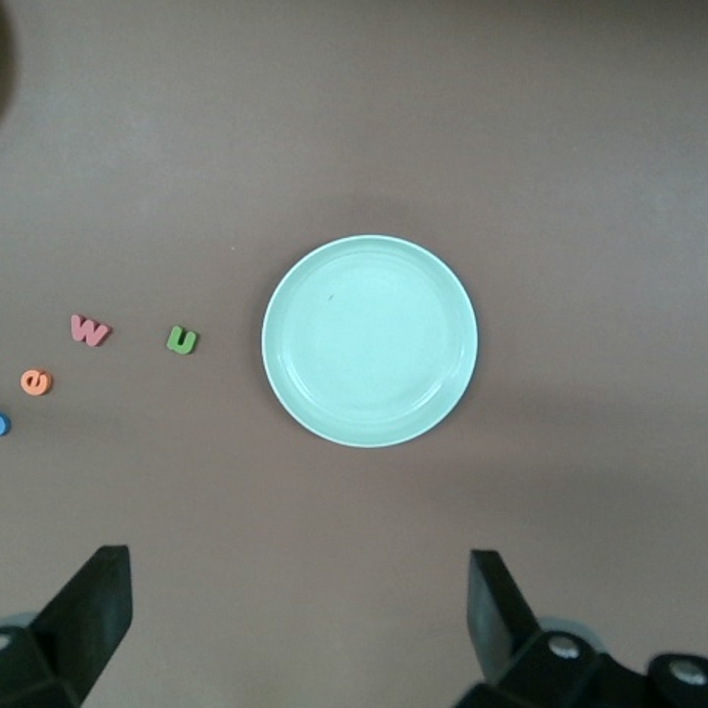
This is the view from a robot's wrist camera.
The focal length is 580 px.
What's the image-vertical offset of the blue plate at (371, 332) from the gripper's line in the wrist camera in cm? That's 3.4 centimeters up, gripper frame.
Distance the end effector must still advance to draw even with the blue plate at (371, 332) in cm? 39.3 centimeters more.
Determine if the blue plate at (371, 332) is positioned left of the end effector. No.
